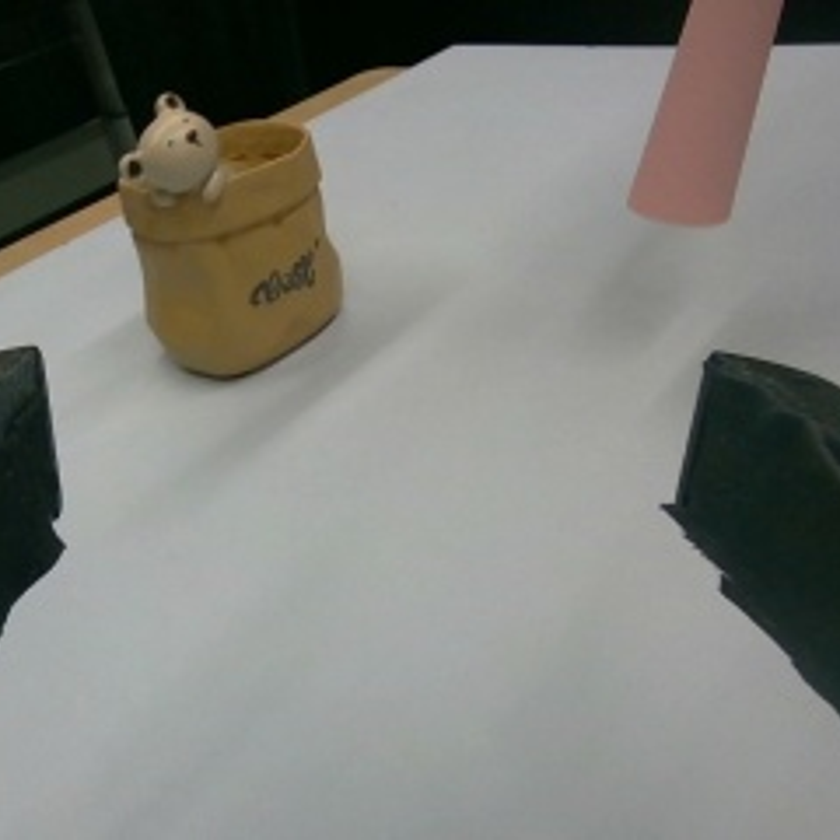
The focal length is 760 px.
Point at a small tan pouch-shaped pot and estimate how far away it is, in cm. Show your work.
Position in the image: (239, 253)
Edges: (207, 120), (257, 370)
Size in the image = sqrt((257 - 207)**2 + (370 - 120)**2) = 255 px
Physical size ~ 9.5 cm
Depth = focal length * physical size / size in the image = 760 * 9.5 / 255 = 28.3 cm
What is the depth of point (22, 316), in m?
0.399
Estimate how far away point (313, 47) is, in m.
1.527
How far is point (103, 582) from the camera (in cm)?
23.5
